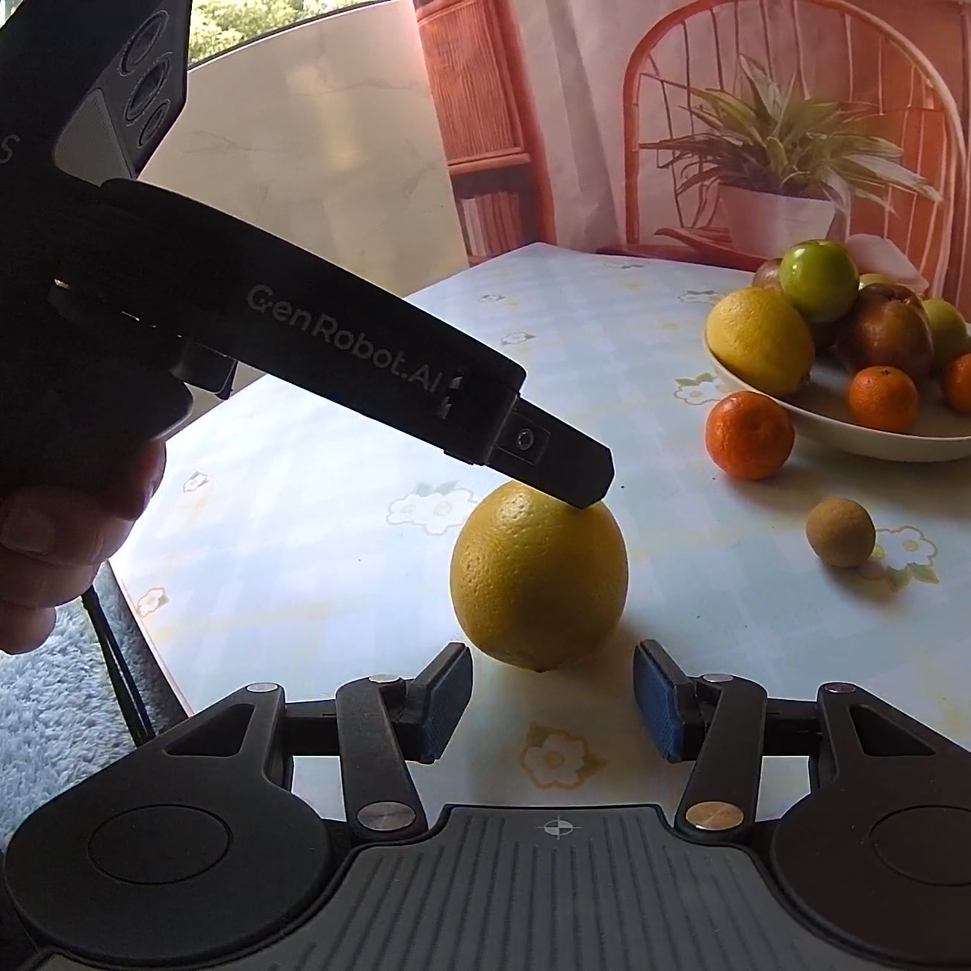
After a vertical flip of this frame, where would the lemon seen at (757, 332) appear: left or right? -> Right.
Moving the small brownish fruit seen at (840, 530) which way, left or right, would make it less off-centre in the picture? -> Left.
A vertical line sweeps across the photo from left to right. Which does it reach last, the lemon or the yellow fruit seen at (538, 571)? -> The lemon.
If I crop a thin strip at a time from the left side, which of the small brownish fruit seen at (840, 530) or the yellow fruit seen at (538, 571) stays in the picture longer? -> The small brownish fruit.
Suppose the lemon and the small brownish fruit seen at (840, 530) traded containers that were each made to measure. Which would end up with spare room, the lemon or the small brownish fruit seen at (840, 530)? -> The small brownish fruit.
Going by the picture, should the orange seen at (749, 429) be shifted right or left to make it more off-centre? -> Right.
